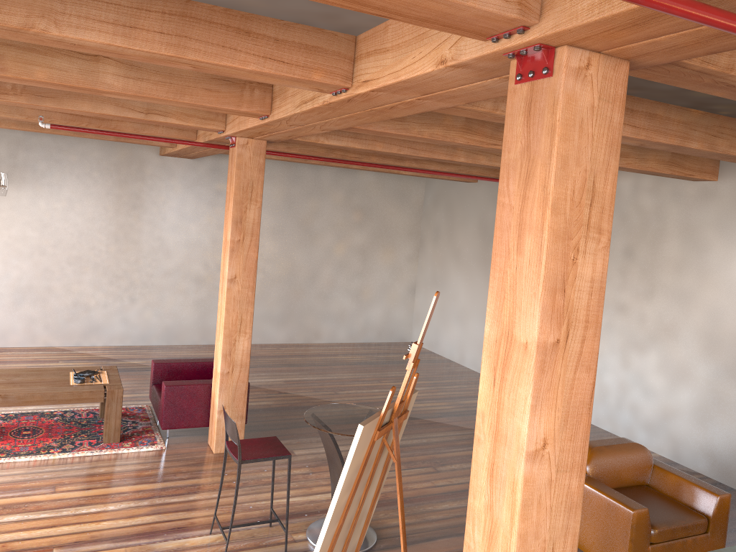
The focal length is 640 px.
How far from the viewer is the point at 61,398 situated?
598 cm

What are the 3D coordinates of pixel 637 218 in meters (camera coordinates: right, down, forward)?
(3.27, -0.35, 7.74)

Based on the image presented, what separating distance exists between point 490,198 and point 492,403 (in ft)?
27.4

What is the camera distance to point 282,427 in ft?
23.3

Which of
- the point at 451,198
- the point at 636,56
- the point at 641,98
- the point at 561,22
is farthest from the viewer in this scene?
the point at 451,198

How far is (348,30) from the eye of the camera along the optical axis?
3.23 meters

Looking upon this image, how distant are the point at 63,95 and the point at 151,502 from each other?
345cm

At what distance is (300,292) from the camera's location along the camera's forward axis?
37.5 ft

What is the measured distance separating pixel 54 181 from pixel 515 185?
904 centimetres

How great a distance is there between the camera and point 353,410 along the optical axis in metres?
5.01

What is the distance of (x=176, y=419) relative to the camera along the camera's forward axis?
6.36 metres

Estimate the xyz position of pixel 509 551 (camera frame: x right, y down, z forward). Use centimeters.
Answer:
(49, 105, 219)

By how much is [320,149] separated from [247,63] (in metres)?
4.87

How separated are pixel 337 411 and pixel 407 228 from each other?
7.56 m

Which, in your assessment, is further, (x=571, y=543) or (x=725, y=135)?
(x=725, y=135)

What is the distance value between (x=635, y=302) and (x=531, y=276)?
6.17 metres

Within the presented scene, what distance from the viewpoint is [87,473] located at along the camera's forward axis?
219 inches

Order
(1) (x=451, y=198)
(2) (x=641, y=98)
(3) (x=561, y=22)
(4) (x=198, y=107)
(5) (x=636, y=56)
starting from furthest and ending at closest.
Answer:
(1) (x=451, y=198) > (4) (x=198, y=107) > (2) (x=641, y=98) > (5) (x=636, y=56) > (3) (x=561, y=22)

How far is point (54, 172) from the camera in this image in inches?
377

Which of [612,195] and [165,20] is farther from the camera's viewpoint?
[165,20]

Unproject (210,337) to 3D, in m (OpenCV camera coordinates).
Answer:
(-2.66, 1.54, 10.80)

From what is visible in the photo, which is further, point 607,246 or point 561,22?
point 607,246

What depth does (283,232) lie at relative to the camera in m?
11.2
